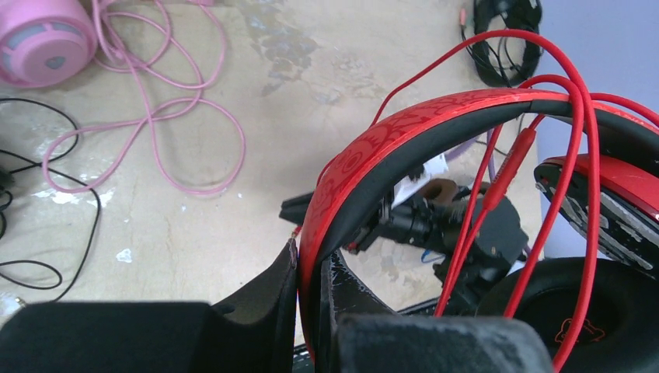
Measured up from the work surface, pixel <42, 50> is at eight centimetres.
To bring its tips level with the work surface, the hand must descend thirty-two centimetres.
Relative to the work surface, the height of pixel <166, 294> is zero centimetres.
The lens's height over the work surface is forty-six centimetres.
